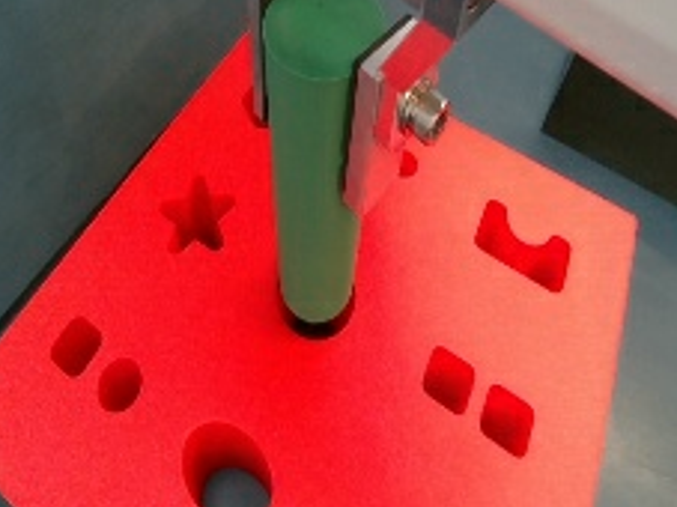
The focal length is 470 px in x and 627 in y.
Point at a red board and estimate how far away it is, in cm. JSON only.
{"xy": [442, 448], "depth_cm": 18.0}
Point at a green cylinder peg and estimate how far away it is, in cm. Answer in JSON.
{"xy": [317, 28], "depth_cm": 12.4}
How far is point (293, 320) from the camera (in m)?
0.206
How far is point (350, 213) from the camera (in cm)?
15.4
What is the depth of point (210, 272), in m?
0.214
